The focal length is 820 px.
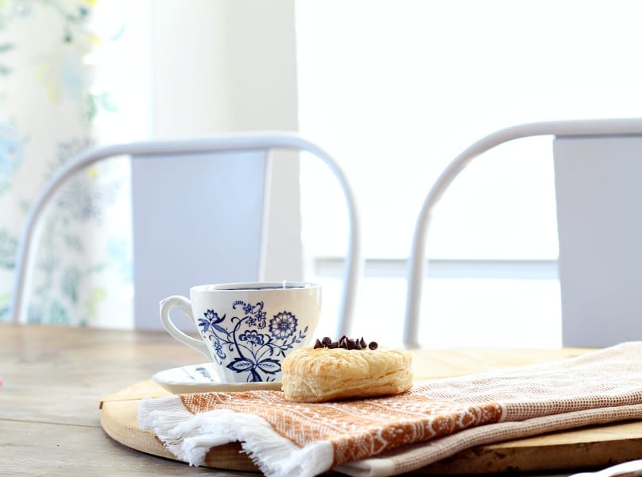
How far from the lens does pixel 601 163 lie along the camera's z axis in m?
1.02

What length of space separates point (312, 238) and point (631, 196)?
5.31 feet

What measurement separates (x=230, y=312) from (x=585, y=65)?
1.83 meters

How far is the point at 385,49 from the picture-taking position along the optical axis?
240 cm

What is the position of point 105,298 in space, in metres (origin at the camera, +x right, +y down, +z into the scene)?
(-0.63, 0.18, 2.41)

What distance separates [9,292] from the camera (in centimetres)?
229

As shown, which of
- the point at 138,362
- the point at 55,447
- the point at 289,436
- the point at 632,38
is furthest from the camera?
the point at 632,38

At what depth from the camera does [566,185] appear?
3.40 feet

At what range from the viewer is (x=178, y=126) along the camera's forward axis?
2582 mm

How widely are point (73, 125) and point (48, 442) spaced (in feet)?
6.44

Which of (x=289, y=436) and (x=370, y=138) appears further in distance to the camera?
(x=370, y=138)

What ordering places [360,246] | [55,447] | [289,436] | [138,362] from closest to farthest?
1. [289,436]
2. [55,447]
3. [138,362]
4. [360,246]

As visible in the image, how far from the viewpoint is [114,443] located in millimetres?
489

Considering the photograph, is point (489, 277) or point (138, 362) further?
point (489, 277)

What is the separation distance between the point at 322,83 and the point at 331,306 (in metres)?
0.69

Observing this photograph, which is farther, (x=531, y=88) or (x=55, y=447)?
(x=531, y=88)

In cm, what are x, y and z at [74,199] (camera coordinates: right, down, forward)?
(-71, -11, 236)

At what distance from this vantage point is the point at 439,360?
2.43ft

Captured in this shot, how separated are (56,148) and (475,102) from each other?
3.90 ft

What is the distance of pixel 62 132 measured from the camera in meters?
2.33

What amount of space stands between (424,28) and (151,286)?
138cm

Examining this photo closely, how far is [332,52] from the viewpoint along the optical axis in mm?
2500

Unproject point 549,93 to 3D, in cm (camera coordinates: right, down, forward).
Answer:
(61, -39, 221)
